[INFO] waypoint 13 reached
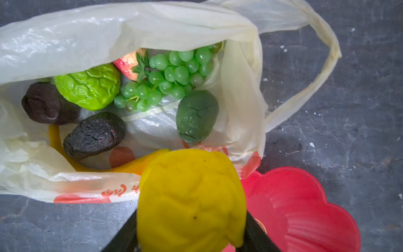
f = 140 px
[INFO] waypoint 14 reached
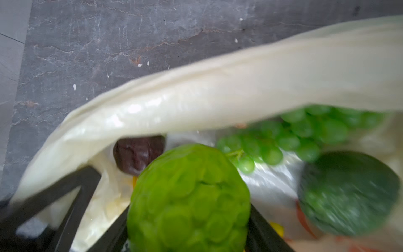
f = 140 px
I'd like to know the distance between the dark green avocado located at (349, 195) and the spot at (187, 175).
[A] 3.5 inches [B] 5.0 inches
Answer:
[B] 5.0 inches
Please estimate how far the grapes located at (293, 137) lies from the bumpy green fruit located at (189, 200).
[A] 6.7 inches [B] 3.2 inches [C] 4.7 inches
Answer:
[C] 4.7 inches
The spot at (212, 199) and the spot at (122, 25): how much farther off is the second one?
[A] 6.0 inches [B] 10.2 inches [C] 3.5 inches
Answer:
[A] 6.0 inches
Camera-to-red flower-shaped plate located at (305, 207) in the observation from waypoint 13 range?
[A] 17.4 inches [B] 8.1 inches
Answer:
[B] 8.1 inches
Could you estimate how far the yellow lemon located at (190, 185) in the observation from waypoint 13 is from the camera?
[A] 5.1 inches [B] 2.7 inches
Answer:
[B] 2.7 inches
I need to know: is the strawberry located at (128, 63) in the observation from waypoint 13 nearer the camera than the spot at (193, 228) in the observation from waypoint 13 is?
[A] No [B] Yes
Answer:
[A] No
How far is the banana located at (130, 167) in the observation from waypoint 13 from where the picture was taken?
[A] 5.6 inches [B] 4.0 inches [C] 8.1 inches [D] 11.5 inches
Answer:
[C] 8.1 inches
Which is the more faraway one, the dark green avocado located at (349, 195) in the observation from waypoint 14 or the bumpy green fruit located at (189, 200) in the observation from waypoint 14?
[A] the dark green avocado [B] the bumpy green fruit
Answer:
[A] the dark green avocado
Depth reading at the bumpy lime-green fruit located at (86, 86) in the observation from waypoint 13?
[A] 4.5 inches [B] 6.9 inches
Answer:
[B] 6.9 inches
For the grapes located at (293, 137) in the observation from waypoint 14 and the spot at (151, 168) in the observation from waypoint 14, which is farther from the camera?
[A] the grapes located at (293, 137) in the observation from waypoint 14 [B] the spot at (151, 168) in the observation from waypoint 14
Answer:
[A] the grapes located at (293, 137) in the observation from waypoint 14
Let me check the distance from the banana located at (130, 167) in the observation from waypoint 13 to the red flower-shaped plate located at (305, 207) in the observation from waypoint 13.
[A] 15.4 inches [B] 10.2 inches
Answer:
[B] 10.2 inches
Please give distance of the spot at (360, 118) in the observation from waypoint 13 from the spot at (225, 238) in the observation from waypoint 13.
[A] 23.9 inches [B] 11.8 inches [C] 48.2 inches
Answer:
[B] 11.8 inches
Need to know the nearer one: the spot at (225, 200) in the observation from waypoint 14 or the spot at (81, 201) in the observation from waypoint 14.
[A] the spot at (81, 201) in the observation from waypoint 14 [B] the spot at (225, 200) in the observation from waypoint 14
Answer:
[B] the spot at (225, 200) in the observation from waypoint 14
